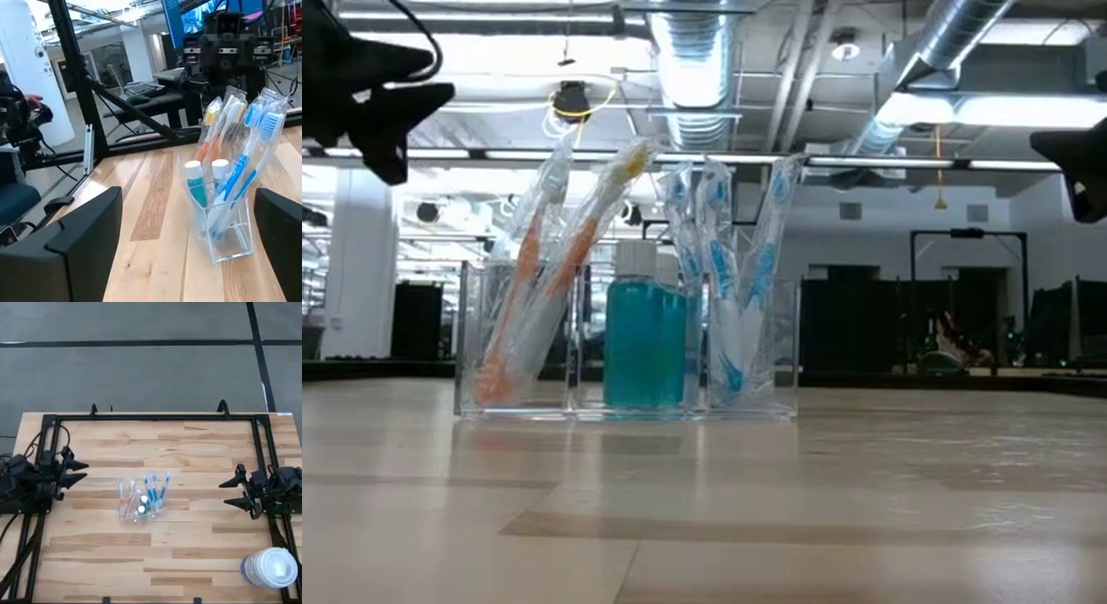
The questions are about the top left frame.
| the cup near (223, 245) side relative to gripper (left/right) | right |
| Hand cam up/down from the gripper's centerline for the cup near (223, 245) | down |
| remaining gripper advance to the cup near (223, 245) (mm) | 195 |
